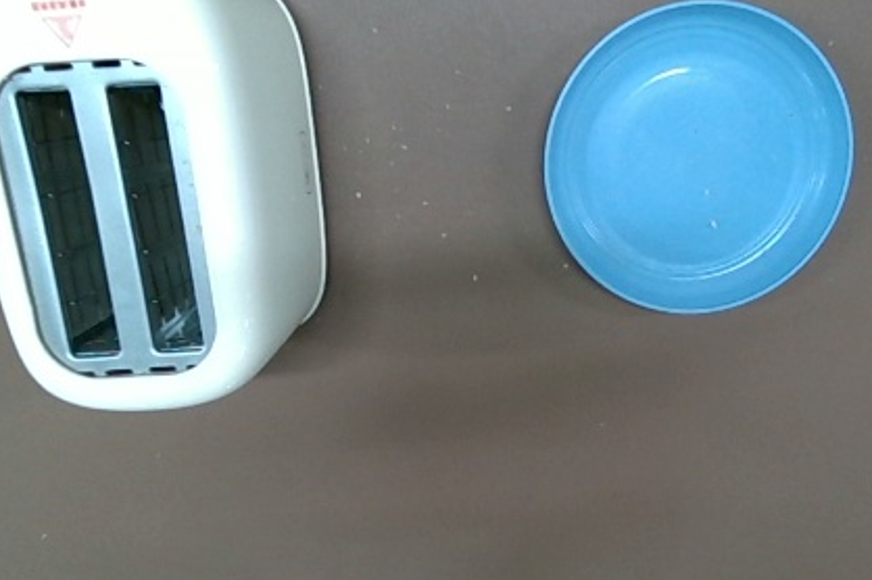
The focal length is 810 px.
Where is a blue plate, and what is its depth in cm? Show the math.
Location: (699, 153)
Edge pixels: (698, 1), (698, 311)
Span in pixels = 311 - 1 = 310 px
Real span ≈ 19.8 cm
Distance = focal length * real span / span in pixels = 810 * 19.8 / 310 = 51.7 cm
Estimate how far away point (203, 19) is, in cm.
36.1
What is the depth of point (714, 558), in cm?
62.5
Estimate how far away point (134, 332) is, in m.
0.399
